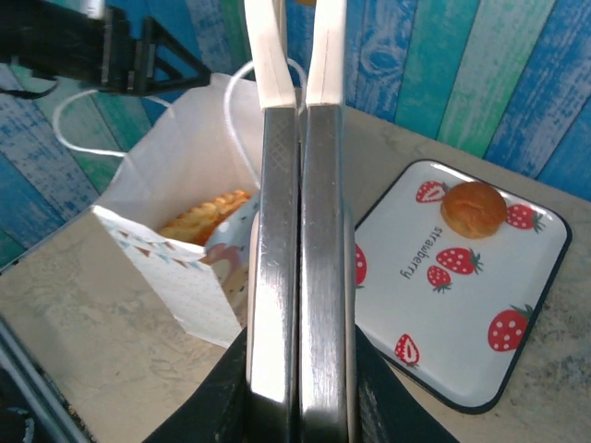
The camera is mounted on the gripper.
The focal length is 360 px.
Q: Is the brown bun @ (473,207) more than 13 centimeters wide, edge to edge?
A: No
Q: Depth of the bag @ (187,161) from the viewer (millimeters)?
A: About 408 millimeters
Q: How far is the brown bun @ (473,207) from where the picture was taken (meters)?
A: About 0.53 meters
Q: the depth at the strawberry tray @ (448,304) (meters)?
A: About 0.49 meters
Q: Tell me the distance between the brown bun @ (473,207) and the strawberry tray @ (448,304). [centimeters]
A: About 15 centimeters
